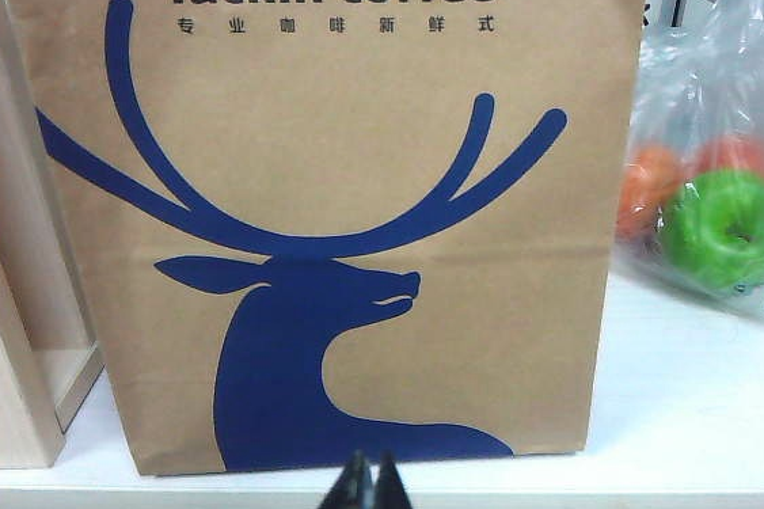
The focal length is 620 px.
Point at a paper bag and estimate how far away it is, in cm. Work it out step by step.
Pixel: (329, 168)
Edges: (54, 185), (616, 185)
Size in the image = 616 - 54 = 562 px
Actual size ≈ 20.4 cm
Distance from the camera = focal length * actual size / size in the image = 620 * 20.4 / 562 = 22.5 cm
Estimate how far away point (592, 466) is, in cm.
30.4
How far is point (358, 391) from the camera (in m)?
0.275
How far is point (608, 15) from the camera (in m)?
0.205
